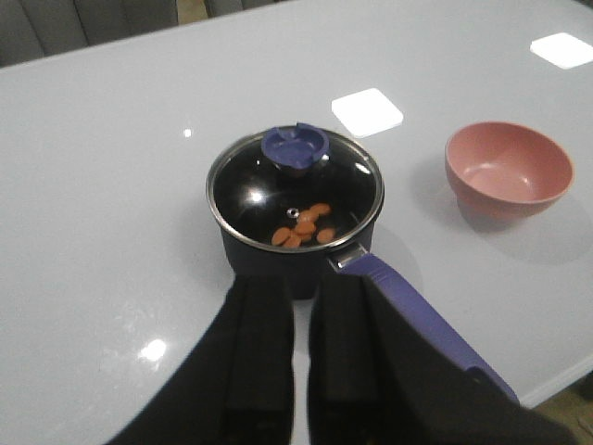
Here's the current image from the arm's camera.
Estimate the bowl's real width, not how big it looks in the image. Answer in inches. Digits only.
5.2

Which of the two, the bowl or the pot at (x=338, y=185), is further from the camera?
bowl

